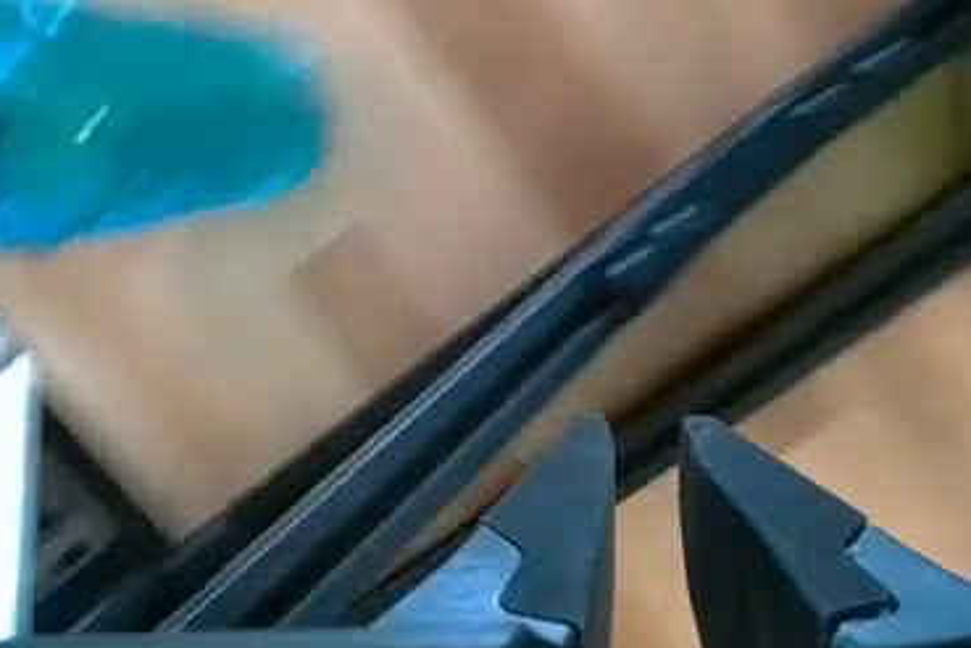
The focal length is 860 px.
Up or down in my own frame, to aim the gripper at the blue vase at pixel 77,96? up
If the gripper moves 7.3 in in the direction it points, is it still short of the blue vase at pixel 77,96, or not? no
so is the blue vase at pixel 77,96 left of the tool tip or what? yes
